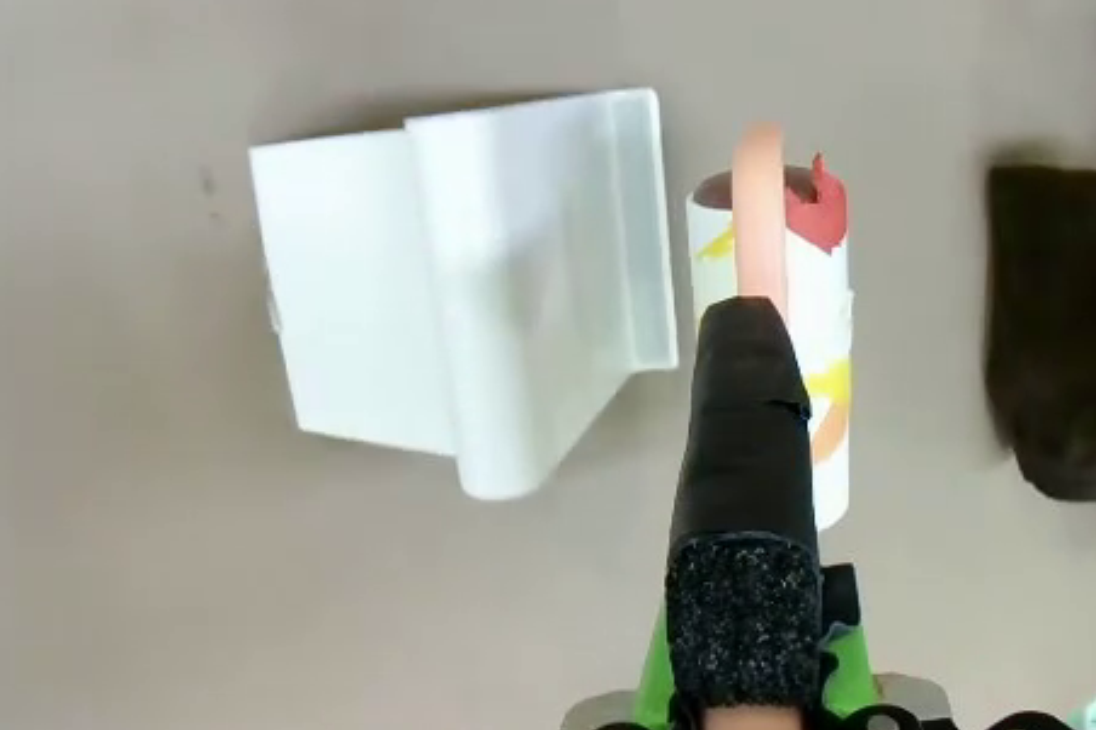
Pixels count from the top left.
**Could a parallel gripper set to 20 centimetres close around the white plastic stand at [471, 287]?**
yes

